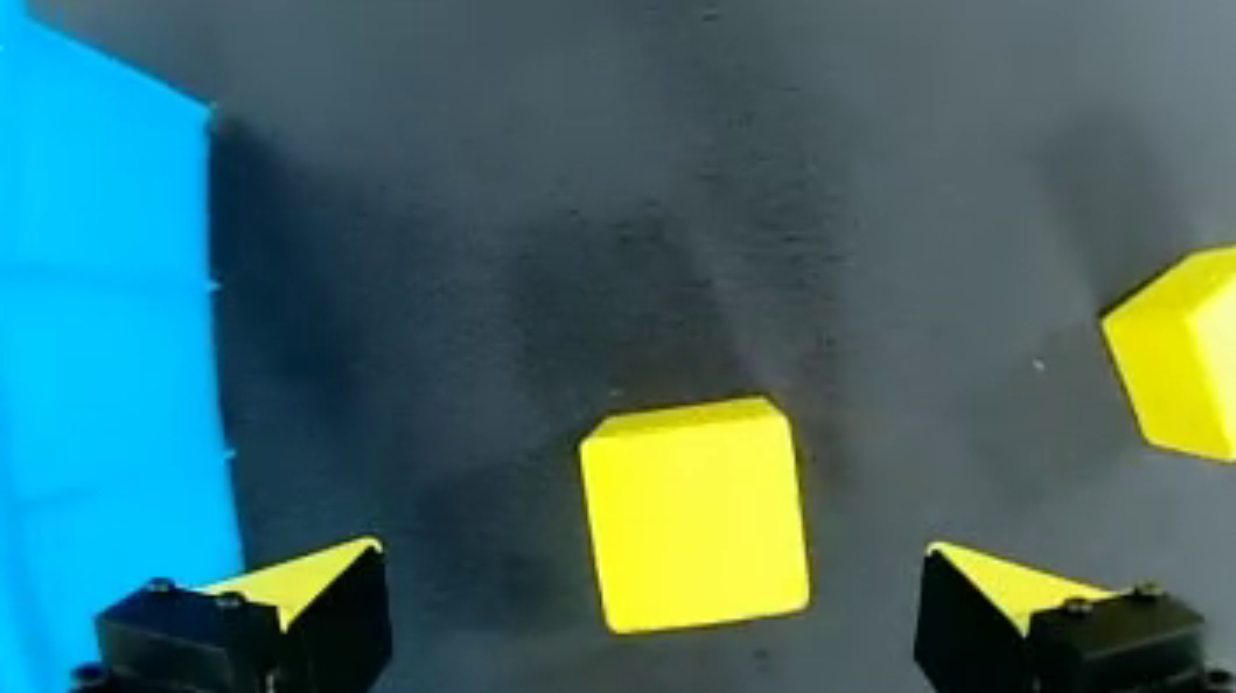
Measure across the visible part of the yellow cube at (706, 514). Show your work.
Actual size ≈ 3.1 cm
Edges: (589, 530), (801, 502)
Size in pixels = √((801 - 589)² + (530 - 502)²) = 214 px
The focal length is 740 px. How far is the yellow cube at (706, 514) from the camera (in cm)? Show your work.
Distance = focal length · actual size / size in pixels = 740 · 3.1 / 214 = 10.7 cm
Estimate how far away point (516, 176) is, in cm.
13.5
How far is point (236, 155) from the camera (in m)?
0.136
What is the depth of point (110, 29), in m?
0.139
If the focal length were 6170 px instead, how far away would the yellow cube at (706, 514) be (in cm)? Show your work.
Distance = focal length · actual size / size in pixels = 6170 · 3.1 / 214 = 89.4 cm
